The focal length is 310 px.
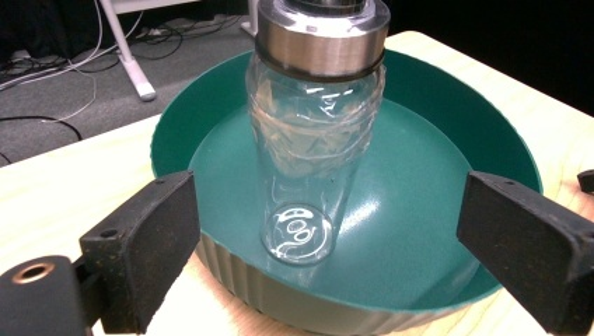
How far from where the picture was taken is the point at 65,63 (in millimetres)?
1566

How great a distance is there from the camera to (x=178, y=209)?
8.5 cm

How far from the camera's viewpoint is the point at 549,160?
354 mm

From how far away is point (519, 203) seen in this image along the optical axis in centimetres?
7.4

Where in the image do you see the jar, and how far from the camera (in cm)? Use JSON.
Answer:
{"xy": [308, 140], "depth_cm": 12.4}

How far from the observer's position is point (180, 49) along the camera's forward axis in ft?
5.662

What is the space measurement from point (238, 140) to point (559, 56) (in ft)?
3.025

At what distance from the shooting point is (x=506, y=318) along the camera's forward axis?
9.23 inches

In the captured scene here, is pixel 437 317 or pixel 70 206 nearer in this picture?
pixel 437 317

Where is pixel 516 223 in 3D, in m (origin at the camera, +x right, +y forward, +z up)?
(0.054, 0.075, -0.014)

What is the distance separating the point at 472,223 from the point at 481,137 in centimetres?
22.4

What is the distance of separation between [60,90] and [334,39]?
1.773 meters

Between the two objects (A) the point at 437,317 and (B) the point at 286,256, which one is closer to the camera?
(A) the point at 437,317

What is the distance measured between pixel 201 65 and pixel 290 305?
168.7 cm

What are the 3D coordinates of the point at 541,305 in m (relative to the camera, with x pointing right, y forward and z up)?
(0.056, 0.069, -0.032)

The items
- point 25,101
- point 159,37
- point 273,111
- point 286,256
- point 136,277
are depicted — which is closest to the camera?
point 136,277

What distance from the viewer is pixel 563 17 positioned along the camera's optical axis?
755 mm

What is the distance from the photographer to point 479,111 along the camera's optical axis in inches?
10.79
